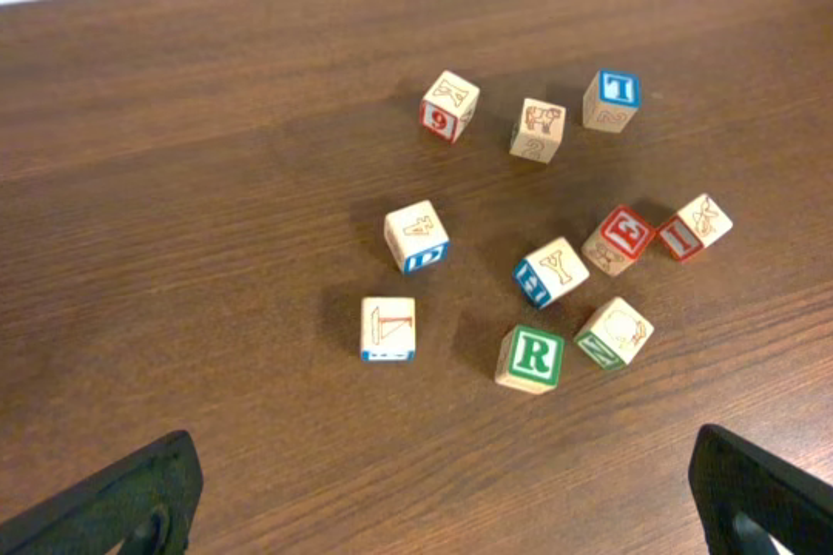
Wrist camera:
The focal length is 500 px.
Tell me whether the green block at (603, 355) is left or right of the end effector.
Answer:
Looks like right.
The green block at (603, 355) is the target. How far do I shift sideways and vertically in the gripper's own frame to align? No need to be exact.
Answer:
Shift 10 centimetres to the right and 11 centimetres down.
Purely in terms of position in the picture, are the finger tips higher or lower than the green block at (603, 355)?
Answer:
In the picture, the finger tips appear lower than the green block at (603, 355).
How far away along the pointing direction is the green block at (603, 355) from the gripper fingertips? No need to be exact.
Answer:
Approx. 19 centimetres.
